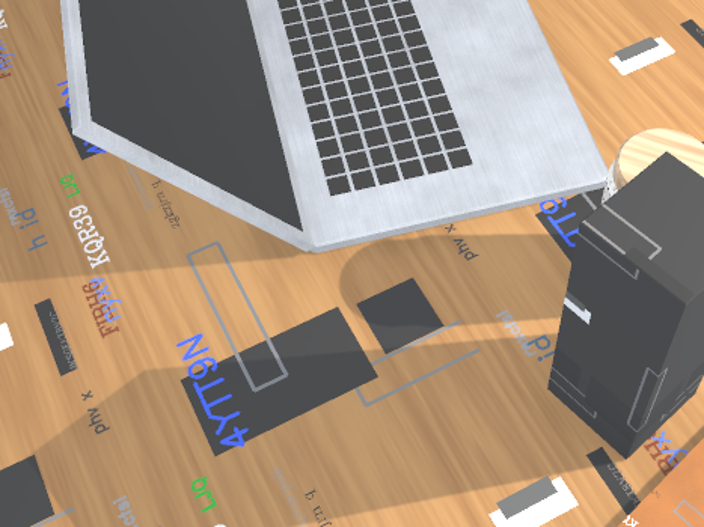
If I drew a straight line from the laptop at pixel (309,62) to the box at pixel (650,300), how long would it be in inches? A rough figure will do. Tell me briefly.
About 17in, straight-line.

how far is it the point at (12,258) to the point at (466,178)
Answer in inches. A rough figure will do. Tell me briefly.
My estimate is 14in.

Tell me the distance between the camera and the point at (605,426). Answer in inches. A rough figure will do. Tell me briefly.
Maybe 26in.

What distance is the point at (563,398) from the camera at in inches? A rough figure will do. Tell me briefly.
27in, roughly.

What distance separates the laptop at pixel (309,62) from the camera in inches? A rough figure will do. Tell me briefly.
Its depth is about 33in.

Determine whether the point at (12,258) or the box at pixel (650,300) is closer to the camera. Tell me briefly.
The box at pixel (650,300) is nearer the lens.

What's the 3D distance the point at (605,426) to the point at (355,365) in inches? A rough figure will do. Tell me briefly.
Approximately 7in.

